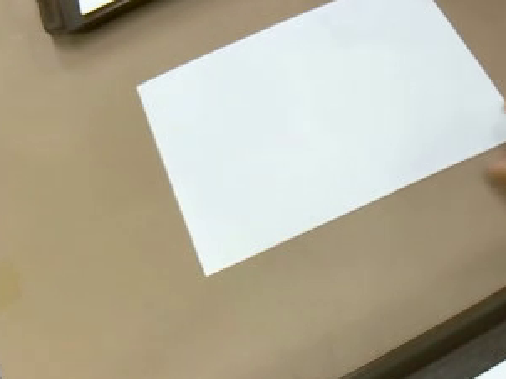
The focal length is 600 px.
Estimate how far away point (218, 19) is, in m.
0.57
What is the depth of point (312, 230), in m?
0.48
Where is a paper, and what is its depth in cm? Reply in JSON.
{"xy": [287, 129], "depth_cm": 51.9}
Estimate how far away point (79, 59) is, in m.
0.57
